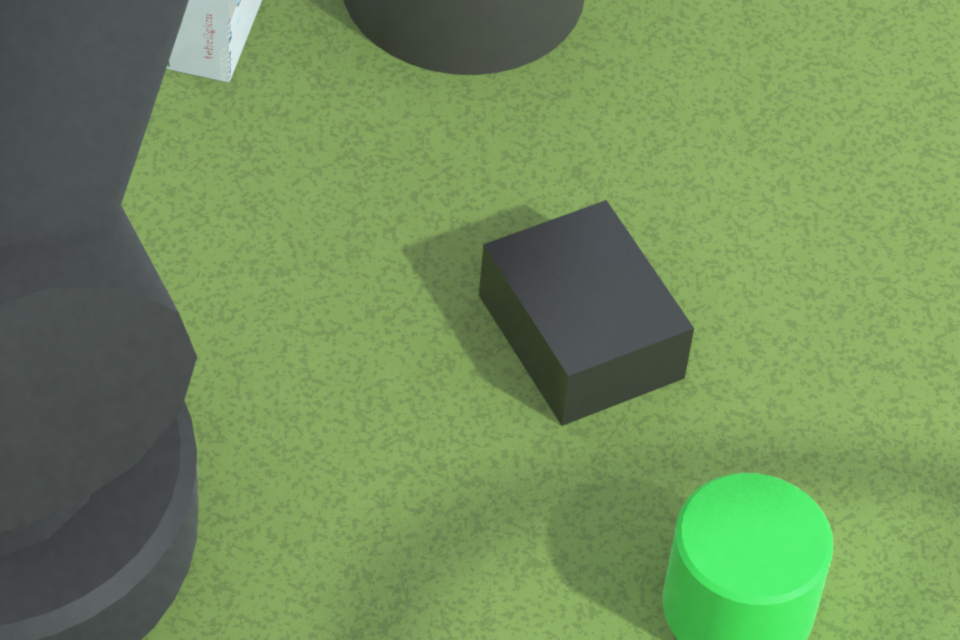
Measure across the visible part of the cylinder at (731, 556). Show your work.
Actual size ≈ 4.1 cm
Edge pixels: (670, 556), (831, 556)
Size in the image = 831 - 670 = 161 px
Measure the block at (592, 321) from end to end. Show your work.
Actual size ≈ 5.6 cm
Edge pixels: (532, 226), (639, 395)
Size in the image = √((639 - 532)² + (395 - 226)²) = 200 px
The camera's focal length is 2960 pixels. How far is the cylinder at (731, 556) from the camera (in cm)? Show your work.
Depth = focal length · actual size / size in the image = 2960 · 4.1 / 161 = 75.4 cm
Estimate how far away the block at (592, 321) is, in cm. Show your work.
Depth = focal length · actual size / size in the image = 2960 · 5.6 / 200 = 82.9 cm
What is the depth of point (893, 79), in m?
0.90
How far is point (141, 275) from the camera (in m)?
0.67
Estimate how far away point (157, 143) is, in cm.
86.9
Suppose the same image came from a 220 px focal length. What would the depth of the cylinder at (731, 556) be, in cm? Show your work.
Depth = focal length · actual size / size in the image = 220 · 4.1 / 161 = 5.6 cm
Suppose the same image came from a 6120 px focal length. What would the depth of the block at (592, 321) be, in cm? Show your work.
Depth = focal length · actual size / size in the image = 6120 · 5.6 / 200 = 171.4 cm
